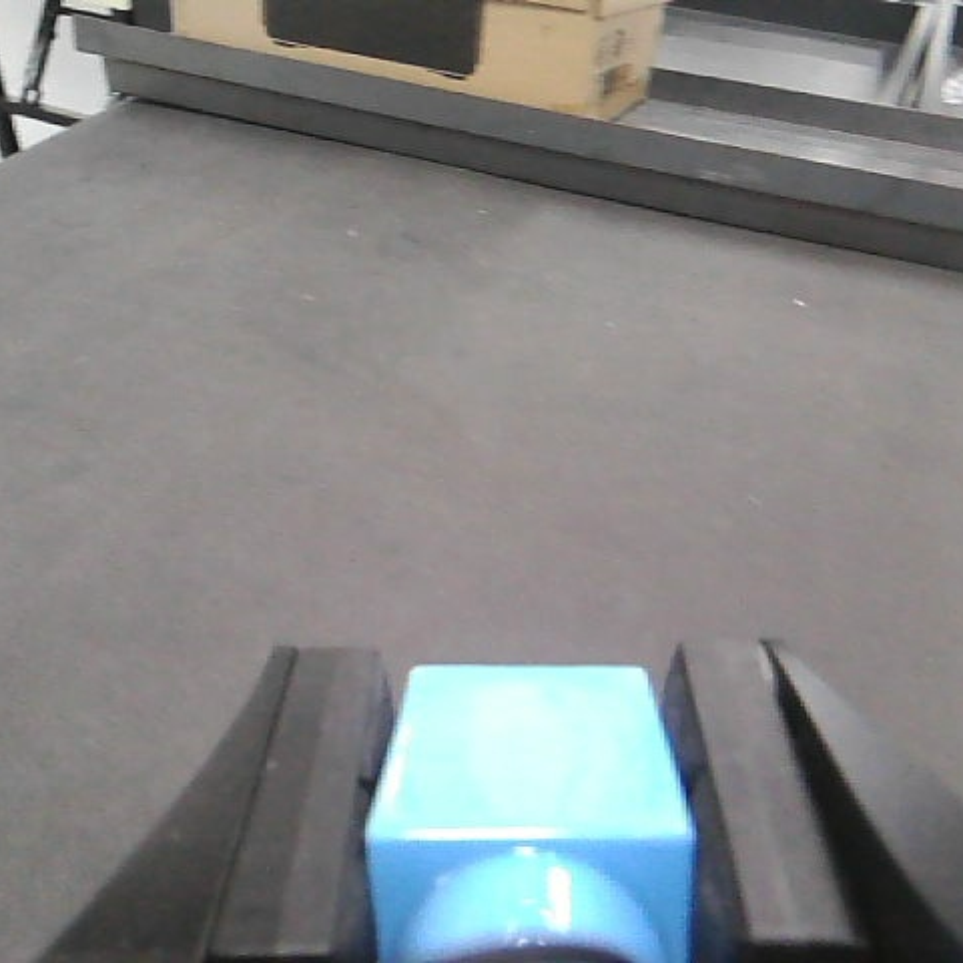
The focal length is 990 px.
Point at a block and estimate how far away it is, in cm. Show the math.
Location: (526, 771)
Edge pixels: (370, 813), (691, 813)
Size in pixels = 691 - 370 = 321 px
True size ≈ 2.9 cm
Depth = focal length * true size / size in pixels = 990 * 2.9 / 321 = 8.9 cm
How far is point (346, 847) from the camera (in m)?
0.083
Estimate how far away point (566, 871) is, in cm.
8.7
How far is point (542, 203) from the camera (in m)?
0.991
